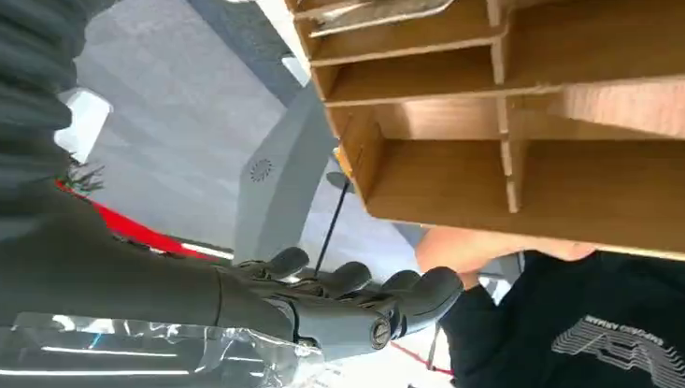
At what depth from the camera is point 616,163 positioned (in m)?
0.217

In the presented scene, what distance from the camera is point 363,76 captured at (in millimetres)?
229

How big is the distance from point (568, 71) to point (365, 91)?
98 mm

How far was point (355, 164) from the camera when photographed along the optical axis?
0.267m

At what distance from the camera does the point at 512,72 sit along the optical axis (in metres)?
0.183

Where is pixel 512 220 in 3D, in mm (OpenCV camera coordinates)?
(96, 15, 229)

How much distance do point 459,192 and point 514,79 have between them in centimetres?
8.7

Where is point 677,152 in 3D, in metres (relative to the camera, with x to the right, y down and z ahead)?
(0.170, -0.021, 0.205)

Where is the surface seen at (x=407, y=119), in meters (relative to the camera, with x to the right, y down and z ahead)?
(0.044, -0.051, 0.273)

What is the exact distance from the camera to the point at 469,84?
19.1 cm

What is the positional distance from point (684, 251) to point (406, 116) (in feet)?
0.535

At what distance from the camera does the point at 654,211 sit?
197mm

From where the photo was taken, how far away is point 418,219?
0.258 metres

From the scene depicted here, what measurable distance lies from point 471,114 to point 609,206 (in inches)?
3.54

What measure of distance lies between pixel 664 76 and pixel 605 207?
7.9 centimetres

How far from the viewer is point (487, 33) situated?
0.169 meters

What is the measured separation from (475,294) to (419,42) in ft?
2.051

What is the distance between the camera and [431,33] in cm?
18.3
